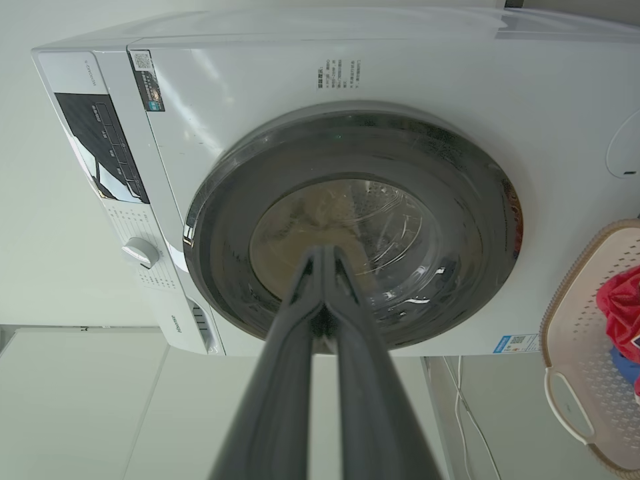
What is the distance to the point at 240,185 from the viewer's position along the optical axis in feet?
1.312

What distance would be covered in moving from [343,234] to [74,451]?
4.867ft

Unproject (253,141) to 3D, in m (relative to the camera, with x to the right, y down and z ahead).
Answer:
(-0.074, -0.108, 0.360)

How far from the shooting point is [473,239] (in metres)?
0.460

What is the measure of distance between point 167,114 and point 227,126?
7.2 cm

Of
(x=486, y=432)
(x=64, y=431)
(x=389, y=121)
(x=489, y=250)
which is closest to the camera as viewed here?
(x=389, y=121)

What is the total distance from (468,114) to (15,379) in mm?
2152

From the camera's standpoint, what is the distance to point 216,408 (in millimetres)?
1359

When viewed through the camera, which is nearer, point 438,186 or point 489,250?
point 438,186

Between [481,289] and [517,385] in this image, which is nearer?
[481,289]

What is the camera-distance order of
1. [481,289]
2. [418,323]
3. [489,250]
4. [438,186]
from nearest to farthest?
[438,186]
[489,250]
[481,289]
[418,323]

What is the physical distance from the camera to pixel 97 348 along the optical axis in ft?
5.430

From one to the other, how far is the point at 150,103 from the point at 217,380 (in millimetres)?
1368

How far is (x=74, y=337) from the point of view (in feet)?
5.654

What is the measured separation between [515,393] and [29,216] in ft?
5.966

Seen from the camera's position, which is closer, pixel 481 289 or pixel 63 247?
pixel 481 289

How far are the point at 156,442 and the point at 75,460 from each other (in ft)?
1.016

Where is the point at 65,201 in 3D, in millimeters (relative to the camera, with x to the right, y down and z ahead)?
(-975, -149, 1231)

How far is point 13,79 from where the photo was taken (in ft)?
3.074

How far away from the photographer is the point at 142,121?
0.397 m

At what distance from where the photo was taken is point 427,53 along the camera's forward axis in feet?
1.140

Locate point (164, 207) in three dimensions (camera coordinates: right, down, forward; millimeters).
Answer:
(-230, -49, 481)

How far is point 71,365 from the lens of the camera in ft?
5.172
